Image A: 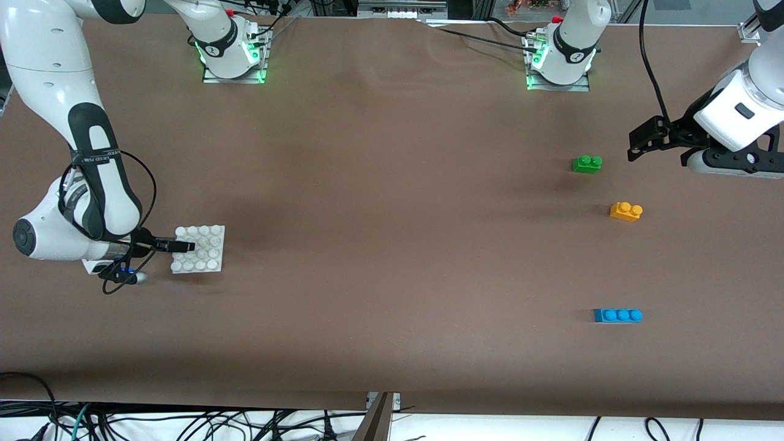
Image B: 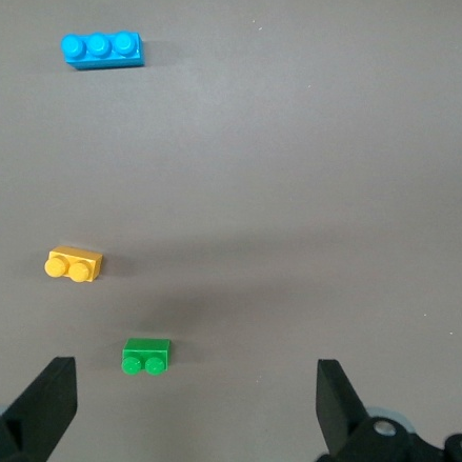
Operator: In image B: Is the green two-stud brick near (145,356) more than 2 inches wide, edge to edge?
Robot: yes
